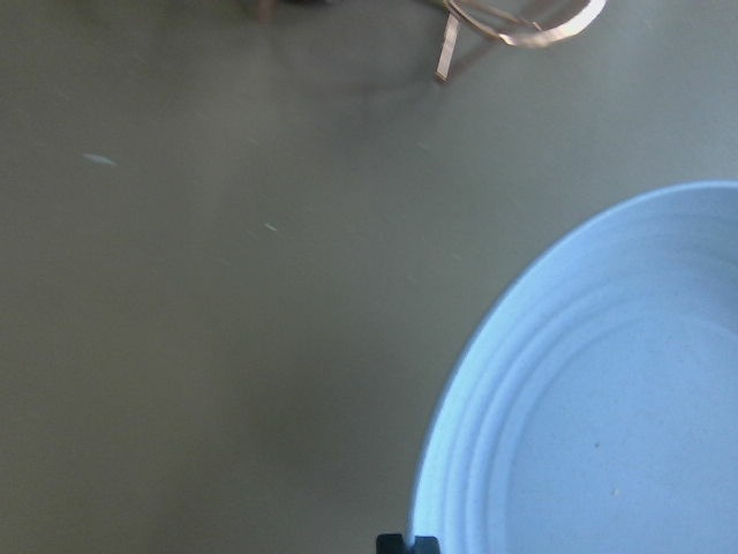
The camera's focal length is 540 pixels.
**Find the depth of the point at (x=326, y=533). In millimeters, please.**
approx. 258 millimeters

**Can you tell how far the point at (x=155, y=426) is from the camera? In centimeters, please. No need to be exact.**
approx. 24 centimeters

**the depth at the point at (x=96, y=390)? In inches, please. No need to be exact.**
approx. 9 inches

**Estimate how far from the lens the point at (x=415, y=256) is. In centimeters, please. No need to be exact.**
approx. 27 centimeters

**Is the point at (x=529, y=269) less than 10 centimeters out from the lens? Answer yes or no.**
no

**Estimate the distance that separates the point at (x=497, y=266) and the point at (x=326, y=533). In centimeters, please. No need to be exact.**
approx. 16 centimeters

